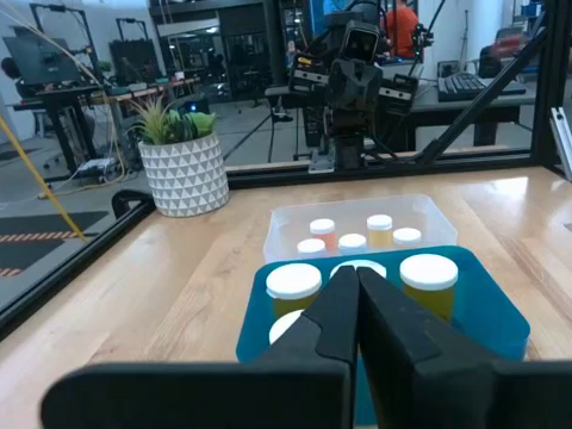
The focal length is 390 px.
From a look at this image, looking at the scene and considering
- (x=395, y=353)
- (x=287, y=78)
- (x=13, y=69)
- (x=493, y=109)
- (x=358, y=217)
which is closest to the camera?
(x=395, y=353)

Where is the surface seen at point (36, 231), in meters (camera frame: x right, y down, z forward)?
(-1.901, 0.134, 3.120)

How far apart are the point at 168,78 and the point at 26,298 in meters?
5.381

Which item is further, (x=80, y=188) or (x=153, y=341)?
(x=80, y=188)

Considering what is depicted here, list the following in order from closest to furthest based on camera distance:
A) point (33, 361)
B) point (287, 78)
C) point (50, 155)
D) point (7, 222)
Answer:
point (33, 361)
point (287, 78)
point (7, 222)
point (50, 155)

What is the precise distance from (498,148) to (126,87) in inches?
193.32

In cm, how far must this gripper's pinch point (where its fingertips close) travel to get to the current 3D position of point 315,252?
25.2

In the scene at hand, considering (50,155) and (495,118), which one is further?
(50,155)

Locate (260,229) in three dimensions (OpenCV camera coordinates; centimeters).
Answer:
(-3.7, 2.2, 58.1)

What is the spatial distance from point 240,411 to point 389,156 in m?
0.786

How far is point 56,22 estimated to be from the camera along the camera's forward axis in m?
4.534

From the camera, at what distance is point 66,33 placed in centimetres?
463.8

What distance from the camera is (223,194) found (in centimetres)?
69.6

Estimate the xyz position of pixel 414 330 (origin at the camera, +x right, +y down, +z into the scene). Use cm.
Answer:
(2.3, 2.1, 6.6)

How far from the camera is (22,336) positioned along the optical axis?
41.2 centimetres

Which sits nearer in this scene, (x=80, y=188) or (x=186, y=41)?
(x=80, y=188)

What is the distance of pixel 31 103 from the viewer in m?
3.875

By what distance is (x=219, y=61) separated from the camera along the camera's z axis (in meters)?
5.340

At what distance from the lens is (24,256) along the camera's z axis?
8.929 ft

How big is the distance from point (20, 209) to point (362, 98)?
4058mm

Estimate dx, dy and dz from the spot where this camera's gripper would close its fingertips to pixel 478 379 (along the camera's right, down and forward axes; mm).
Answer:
(-1, -3, -70)

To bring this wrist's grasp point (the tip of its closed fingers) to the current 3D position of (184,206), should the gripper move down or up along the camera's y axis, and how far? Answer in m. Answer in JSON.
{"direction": "up", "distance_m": 0.033}

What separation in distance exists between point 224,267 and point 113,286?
0.133 m

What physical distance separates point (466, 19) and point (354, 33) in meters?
4.285

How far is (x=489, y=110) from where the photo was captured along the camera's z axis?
974mm

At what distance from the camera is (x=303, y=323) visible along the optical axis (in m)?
0.071

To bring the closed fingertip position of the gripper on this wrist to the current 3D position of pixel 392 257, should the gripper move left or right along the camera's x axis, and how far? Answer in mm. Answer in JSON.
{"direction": "right", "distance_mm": 74}
